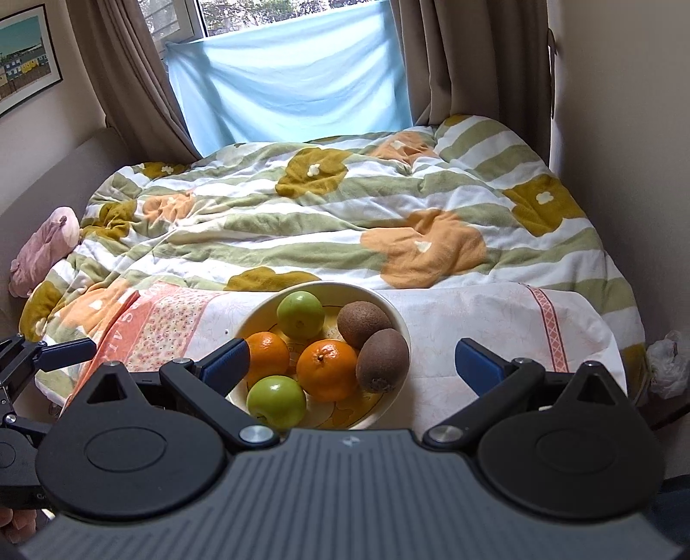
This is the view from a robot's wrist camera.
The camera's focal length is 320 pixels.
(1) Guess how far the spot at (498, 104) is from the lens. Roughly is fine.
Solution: Estimated at 41 inches.
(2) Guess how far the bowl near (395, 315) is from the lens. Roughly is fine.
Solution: Estimated at 13 inches.
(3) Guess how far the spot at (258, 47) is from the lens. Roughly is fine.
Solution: Estimated at 48 inches.
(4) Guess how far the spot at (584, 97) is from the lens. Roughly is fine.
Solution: Estimated at 30 inches.
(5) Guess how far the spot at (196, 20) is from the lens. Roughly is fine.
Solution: Estimated at 44 inches.
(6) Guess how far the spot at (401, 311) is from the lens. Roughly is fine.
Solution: Estimated at 15 inches.
